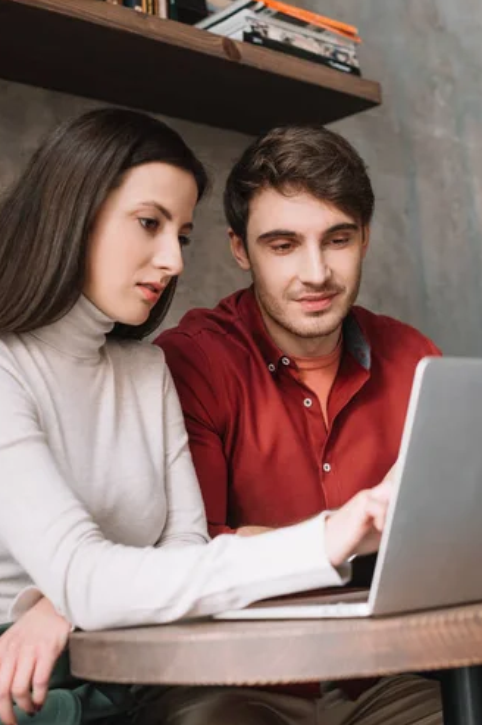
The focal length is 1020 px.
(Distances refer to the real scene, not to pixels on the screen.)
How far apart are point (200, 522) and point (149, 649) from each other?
0.61 meters

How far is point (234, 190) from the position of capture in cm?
211

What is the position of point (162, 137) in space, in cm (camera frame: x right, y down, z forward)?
(-12, -33, 150)

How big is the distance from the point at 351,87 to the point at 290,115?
0.58ft

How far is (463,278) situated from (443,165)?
0.38 m

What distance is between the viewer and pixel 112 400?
4.90 feet

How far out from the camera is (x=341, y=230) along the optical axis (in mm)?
1965

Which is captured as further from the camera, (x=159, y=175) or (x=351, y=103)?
(x=351, y=103)

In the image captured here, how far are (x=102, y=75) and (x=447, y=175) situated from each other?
4.96 ft

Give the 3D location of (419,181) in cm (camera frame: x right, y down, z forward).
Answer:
(57, -58, 329)

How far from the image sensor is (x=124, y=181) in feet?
4.81

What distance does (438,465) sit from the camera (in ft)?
2.86

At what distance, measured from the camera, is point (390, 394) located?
6.53 feet

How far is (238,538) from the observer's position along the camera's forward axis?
1060mm

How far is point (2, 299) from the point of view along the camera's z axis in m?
1.41

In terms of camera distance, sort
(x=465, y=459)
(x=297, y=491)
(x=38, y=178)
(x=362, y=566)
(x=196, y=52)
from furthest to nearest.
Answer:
(x=196, y=52)
(x=297, y=491)
(x=38, y=178)
(x=362, y=566)
(x=465, y=459)

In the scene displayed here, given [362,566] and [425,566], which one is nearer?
[425,566]

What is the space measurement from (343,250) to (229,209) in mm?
291

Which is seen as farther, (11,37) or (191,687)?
(11,37)

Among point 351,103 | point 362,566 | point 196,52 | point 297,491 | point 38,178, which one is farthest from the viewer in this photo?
point 351,103

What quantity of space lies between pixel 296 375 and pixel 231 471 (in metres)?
0.23

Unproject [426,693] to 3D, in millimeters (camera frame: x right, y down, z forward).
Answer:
(289, 515, 1596)

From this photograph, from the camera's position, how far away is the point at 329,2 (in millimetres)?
3056
